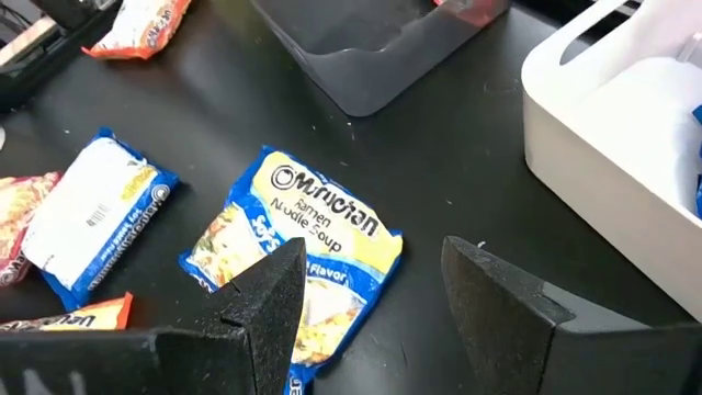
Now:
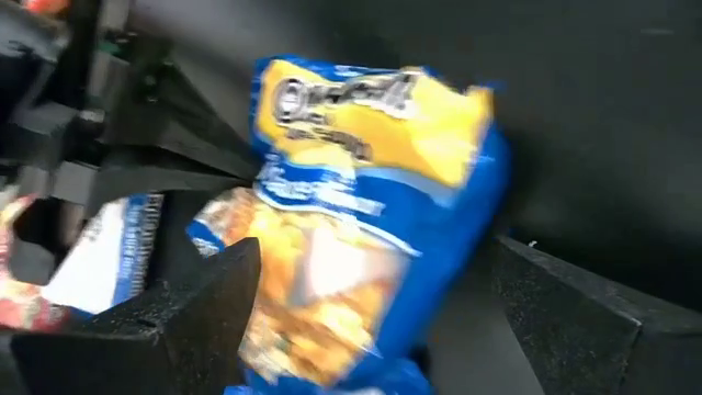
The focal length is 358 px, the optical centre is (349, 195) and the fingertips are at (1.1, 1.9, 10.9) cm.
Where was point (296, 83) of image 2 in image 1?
[291, 169]
